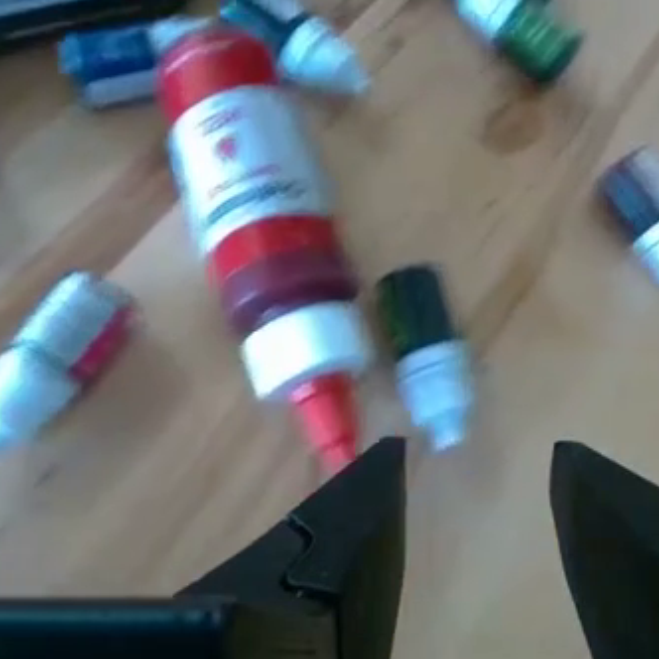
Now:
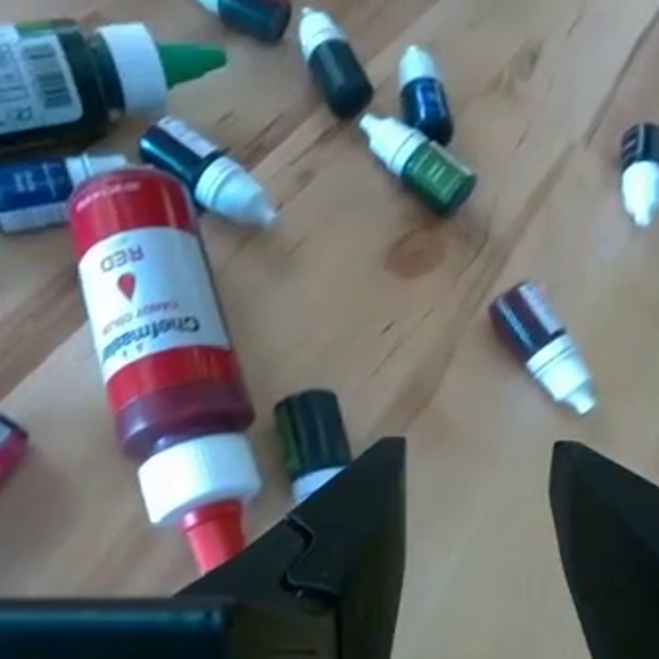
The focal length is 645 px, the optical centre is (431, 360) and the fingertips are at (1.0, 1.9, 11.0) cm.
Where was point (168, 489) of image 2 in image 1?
[276, 362]
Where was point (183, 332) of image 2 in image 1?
[287, 197]
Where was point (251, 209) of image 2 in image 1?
[341, 75]
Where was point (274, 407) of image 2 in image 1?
[379, 282]
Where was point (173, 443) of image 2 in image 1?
[281, 313]
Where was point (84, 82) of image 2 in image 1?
out of view
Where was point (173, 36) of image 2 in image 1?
out of view
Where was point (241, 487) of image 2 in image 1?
[349, 360]
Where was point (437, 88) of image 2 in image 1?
out of view
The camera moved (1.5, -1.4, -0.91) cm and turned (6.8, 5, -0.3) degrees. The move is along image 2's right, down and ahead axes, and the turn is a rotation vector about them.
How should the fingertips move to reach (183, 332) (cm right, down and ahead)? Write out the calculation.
In image 1: (287, 197)
Lens distortion: small
Without the rotation = (287, 197) rotated by (-6.8, -5, 0.3) degrees = (231, 273)
Disparity in y = 273 − 332 = -59 px
Pixels from centre = 273 − 360 = -87 px
Depth = (focal length × move down − pixels from centre × move ahead) / disparity = (645 × (-1.4) − (-87) × (-0.91)) / (-59) = (-903 − 79.17) / (-59) = -982.17 / (-59) = 16.6 cm
Right of the camera = (x − centre x) × depth / focal length = (183 − 431) × 16.6 / 645 = -6.4 cm
Down from the camera = (y − centre y) × depth / focal length = (332 − 360) × 16.6 / 645 = -0.7 cm
From the fingertips = (right, down, depth) − fingertips = (-6.4, -0.7, 16.6) − (1.0, 1.9, 11.0) = (-7.4, -2.6, 5.6) cm
Would closing now pinch that exact spot? no
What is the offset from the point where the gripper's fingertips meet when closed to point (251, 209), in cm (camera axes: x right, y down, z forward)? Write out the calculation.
In image 1: (341, 75)
Lens distortion: small
Without the rotation = (341, 75) rotated by (-6.8, -5, 0.3) degrees = (289, 158)
Disparity in y = 158 − 209 = -51 px
Pixels from centre = 158 − 360 = -202 px
Depth = (focal length × move down − pixels from centre × move ahead) / disparity = (645 × (-1.4) − (-202) × (-0.91)) / (-51) = (-903 − 183.82) / (-51) = -1086.82 / (-51) = 21.3 cm
Right of the camera = (x − centre x) × depth / focal length = (251 − 431) × 21.3 / 645 = -5.9 cm
Down from the camera = (y − centre y) × depth / focal length = (209 − 360) × 21.3 / 645 = -5.0 cm
From the fingertips = (right, down, depth) − fingertips = (-5.9, -5.0, 21.3) − (1.0, 1.9, 11.0) = (-6.9, -6.9, 10.3) cm
Would closing now pinch that exact spot? no
